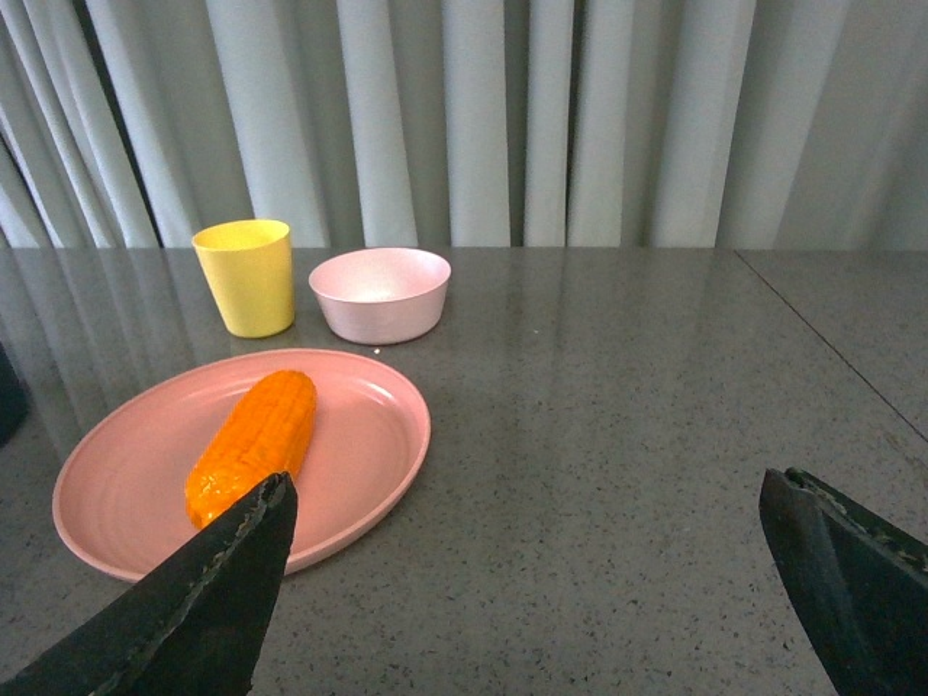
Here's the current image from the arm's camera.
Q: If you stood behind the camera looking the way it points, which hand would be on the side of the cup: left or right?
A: left
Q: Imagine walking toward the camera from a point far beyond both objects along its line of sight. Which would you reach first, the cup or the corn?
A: the cup
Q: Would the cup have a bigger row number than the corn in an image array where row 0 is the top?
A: no
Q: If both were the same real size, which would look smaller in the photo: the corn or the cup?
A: the cup
